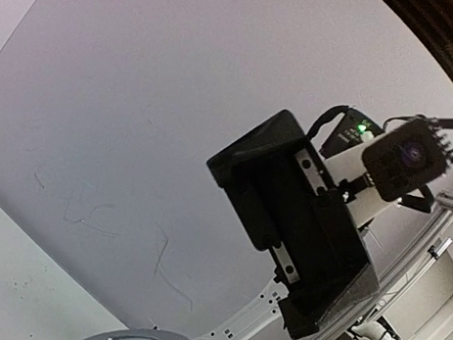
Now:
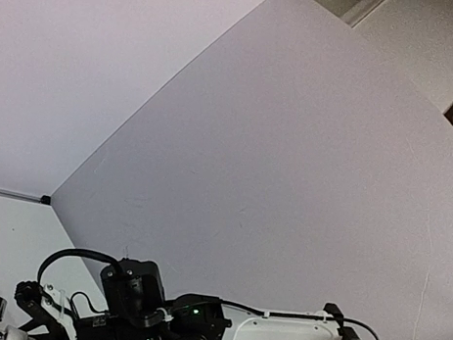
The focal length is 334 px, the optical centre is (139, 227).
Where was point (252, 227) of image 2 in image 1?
[164, 123]
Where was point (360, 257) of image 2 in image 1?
hidden
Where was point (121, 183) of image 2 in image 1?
[15, 108]
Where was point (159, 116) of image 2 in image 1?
[42, 26]
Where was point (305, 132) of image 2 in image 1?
[206, 13]
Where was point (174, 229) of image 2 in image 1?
[80, 142]
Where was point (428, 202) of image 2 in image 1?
[355, 72]
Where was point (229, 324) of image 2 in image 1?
moved
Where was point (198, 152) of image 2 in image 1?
[89, 55]
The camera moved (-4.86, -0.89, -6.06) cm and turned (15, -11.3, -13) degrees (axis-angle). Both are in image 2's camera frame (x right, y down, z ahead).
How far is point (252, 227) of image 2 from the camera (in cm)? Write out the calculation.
In image 1: (164, 123)
Lens distortion: too large to triangulate
Depth ≈ 73.7 cm
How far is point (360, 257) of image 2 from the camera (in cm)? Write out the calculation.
In image 1: hidden, so can't triangulate
Depth ≈ 61.9 cm
